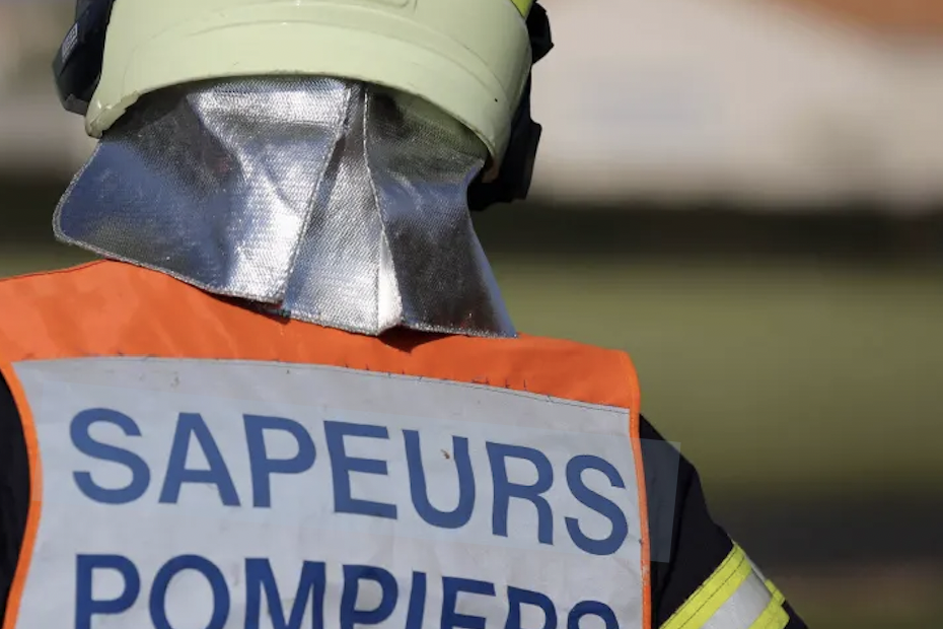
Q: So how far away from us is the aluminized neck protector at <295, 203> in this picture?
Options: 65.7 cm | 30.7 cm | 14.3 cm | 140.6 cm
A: 140.6 cm
